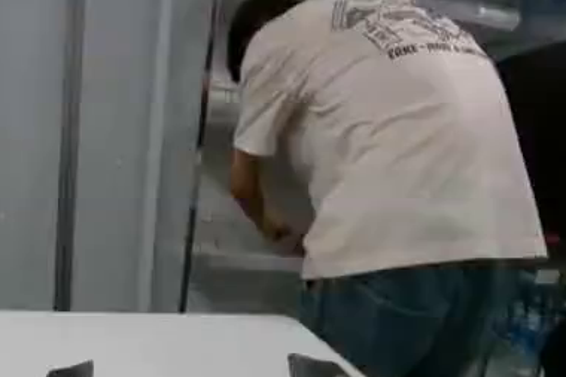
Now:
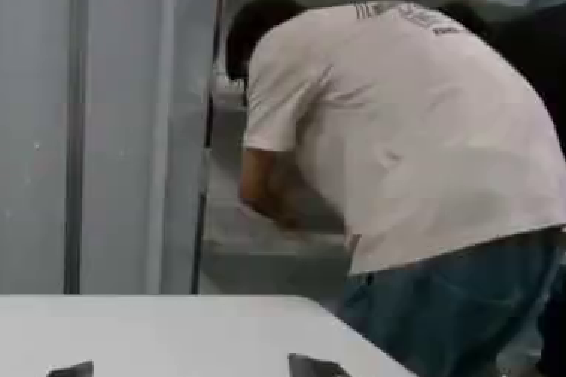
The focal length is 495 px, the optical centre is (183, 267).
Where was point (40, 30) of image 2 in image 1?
[36, 39]
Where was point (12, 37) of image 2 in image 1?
[8, 46]
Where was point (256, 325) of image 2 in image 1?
[245, 345]
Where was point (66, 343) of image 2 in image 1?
[53, 362]
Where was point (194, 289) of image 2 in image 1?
[182, 305]
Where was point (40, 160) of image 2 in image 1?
[33, 168]
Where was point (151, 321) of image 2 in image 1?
[139, 339]
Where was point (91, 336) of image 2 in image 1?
[79, 354]
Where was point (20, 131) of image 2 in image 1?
[13, 139]
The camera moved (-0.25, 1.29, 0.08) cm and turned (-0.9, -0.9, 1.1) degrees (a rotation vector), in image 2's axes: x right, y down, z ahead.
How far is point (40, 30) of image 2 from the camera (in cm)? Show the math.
Same point in image 1: (36, 39)
Lens distortion: small
Corrected for the turn = (36, 39) rotated by (0.9, 0.9, -1.1) degrees = (39, 33)
Parallax in y = 33 - 30 = 3 px, too small to triangulate
Estimated depth ~ 164.2 cm
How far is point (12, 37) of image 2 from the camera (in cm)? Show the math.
Same point in image 1: (8, 46)
Lens distortion: small
Corrected for the turn = (8, 46) rotated by (0.9, 0.9, -1.1) degrees = (11, 41)
Parallax in y = 41 - 37 = 4 px, too small to triangulate
Estimated depth ~ 163.0 cm
